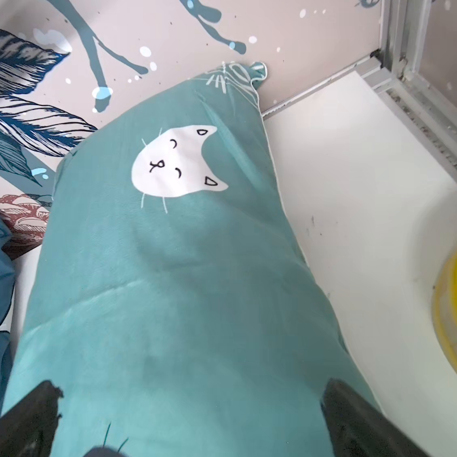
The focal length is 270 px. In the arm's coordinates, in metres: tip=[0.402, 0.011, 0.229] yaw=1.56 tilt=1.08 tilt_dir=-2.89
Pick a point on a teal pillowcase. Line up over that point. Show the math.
Teal pillowcase: at (182, 334)
Going straight down, the gripper lands at: (238, 403)
Offset right in the image: about -0.029 m
Offset up in the image: about 0.034 m
Image right, in the arm's axes = (cos(yaw), sin(yaw)) = (cos(1.56), sin(1.56)) = (0.011, 1.000)
Image up, in the arm's axes = (-sin(yaw), cos(yaw)) = (-1.000, 0.011)
Move = offset right * image right + offset up * image up = -0.029 * (0.011, 1.000) + 0.034 * (-1.000, 0.011) = (-0.034, -0.029) m
Goal = tip + move = (0.402, 0.011) + (-0.034, -0.029) = (0.368, -0.018) m
Distance to move = sqrt((-0.034)^2 + (-0.029)^2) = 0.045 m
Lined up to begin with (within 0.02 m)? 0.045 >= 0.02, so no
